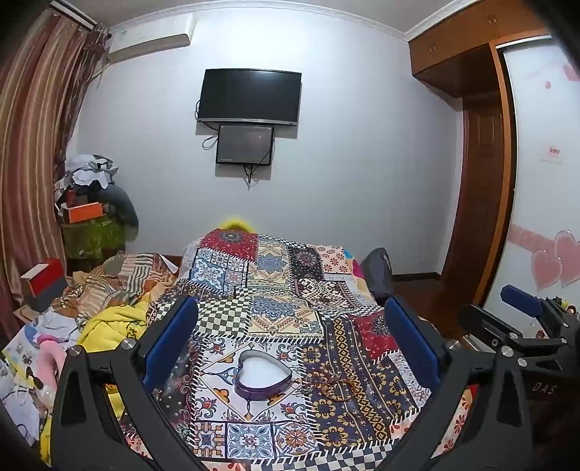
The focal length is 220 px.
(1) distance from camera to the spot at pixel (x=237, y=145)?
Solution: ~1.42 m
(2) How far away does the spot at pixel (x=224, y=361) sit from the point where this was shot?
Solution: ~0.37 m
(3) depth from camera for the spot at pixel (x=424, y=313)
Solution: ~1.51 m
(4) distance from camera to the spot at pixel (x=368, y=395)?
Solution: ~0.31 m
